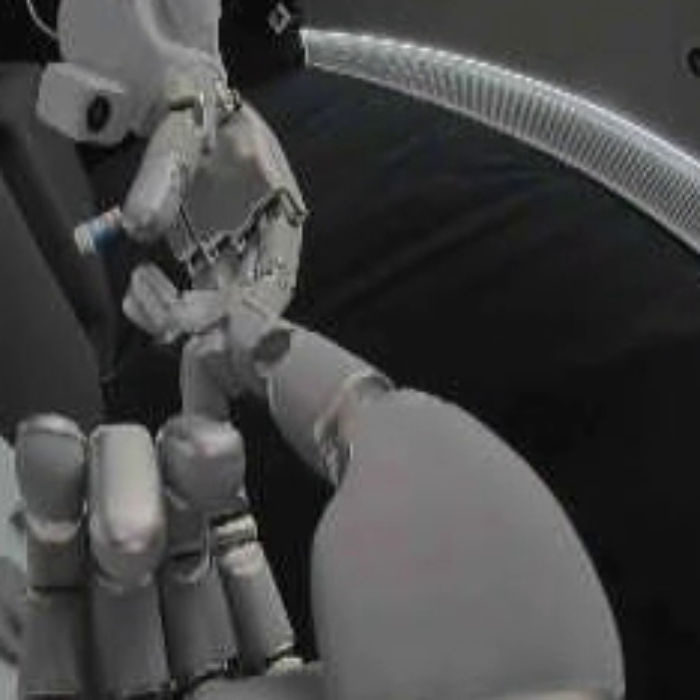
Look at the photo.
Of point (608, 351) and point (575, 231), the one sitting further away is point (575, 231).
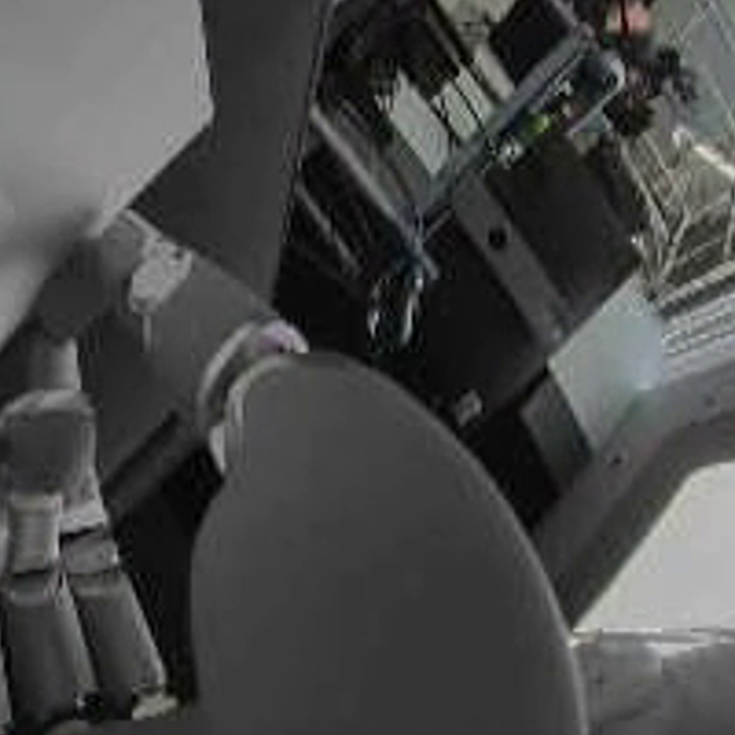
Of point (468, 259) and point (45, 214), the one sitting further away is point (468, 259).
